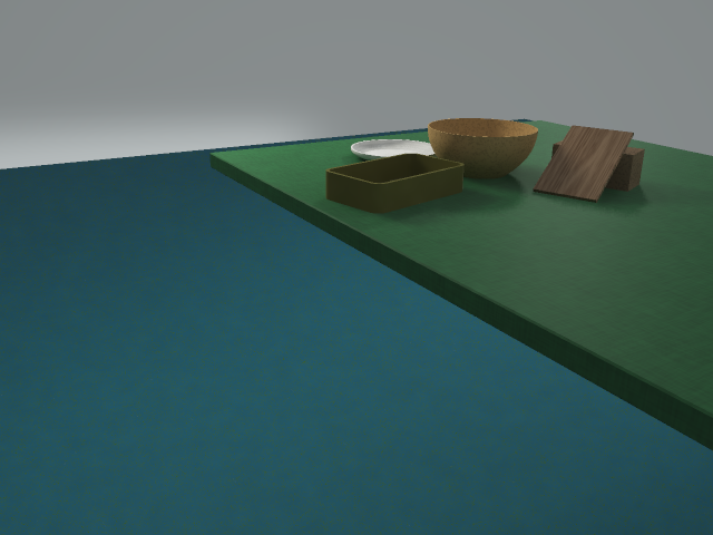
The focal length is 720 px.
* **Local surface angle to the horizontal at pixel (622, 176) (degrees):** 90
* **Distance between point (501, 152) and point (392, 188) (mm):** 251
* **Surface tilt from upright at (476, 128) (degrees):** 12
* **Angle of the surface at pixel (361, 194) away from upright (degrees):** 0
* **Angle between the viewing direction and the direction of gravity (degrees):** 69
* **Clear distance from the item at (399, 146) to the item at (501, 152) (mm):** 25
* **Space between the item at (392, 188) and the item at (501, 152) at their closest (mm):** 31
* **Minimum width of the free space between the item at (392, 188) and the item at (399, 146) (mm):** 83
